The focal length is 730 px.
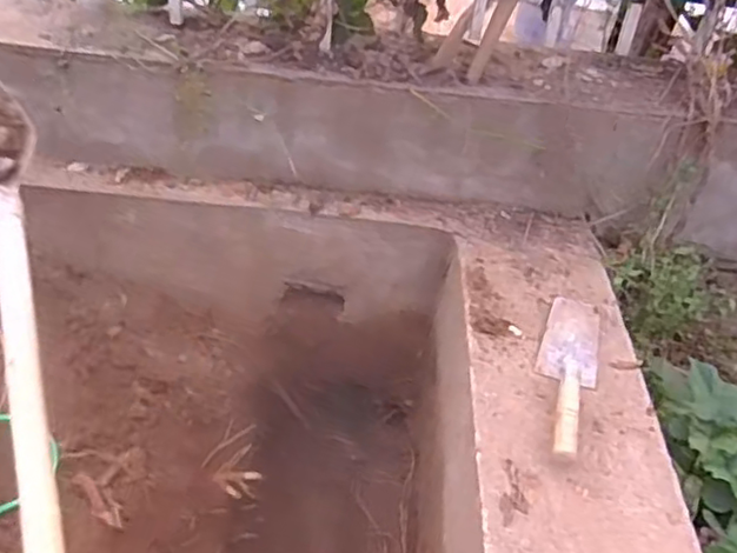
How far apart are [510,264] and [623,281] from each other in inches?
9.46

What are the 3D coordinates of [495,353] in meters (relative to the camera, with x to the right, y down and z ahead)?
(0.186, 0.113, 1.071)

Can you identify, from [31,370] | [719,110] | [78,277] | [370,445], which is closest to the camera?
[31,370]

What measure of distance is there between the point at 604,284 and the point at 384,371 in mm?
523

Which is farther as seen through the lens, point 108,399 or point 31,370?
point 108,399

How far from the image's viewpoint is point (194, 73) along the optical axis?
3.999ft

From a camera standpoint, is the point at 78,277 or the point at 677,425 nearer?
the point at 677,425

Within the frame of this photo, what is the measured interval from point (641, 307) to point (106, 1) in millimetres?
1104

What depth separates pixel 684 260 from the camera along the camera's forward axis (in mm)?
1348

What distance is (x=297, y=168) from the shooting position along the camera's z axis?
1349mm

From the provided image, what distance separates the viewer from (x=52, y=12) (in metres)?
1.260

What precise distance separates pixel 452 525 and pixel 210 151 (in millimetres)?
765

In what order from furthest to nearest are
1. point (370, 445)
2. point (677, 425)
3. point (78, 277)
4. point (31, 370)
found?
point (370, 445), point (78, 277), point (677, 425), point (31, 370)

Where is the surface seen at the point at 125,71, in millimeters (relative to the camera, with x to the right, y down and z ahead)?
(-405, -343, 1218)

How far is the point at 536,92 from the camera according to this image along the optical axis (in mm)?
1292

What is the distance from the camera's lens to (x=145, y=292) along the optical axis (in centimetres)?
146.0

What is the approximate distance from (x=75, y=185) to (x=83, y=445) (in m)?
0.460

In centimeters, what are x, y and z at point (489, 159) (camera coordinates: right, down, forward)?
(21.8, -21.2, 132.2)

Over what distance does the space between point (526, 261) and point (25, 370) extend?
0.826 m

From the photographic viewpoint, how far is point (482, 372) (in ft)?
3.397

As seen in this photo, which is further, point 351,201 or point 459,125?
point 351,201

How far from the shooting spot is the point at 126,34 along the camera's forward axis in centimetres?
124.0

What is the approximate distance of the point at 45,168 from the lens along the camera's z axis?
1307mm
